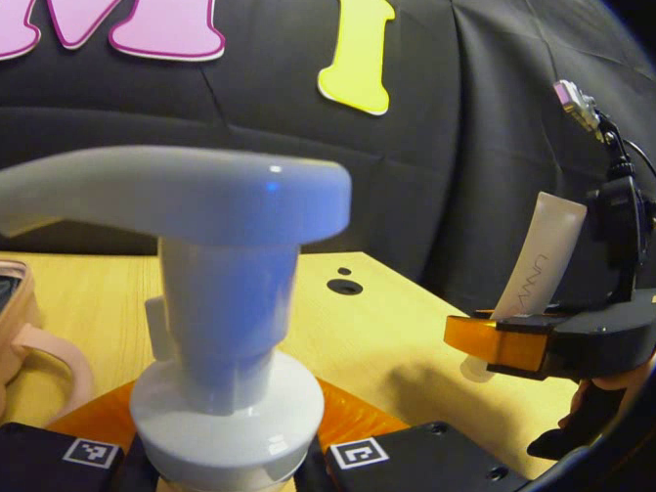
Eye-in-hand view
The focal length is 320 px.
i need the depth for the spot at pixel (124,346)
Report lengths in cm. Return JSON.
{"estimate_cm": 24.2}
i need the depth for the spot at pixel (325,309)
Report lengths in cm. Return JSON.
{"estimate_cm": 41.1}
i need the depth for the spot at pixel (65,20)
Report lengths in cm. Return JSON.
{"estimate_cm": 17.8}
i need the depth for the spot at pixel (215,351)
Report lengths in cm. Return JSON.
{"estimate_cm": 6.1}
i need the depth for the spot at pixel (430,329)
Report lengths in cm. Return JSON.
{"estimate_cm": 40.7}
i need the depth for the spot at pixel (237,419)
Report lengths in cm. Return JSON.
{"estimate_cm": 7.3}
